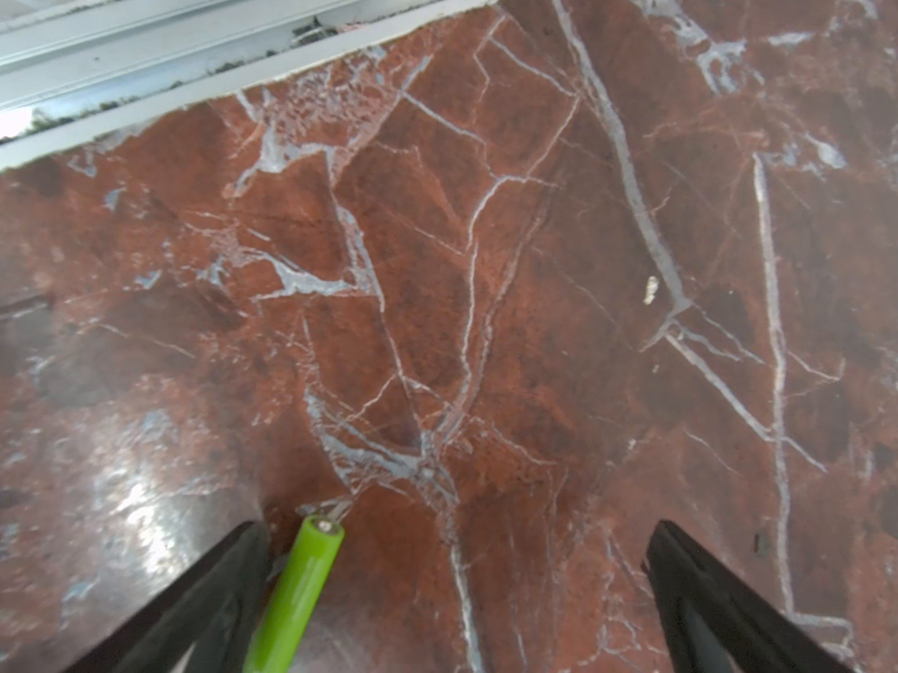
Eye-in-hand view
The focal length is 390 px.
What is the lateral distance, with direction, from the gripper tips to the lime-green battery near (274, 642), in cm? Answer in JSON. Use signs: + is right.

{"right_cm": -4.2}

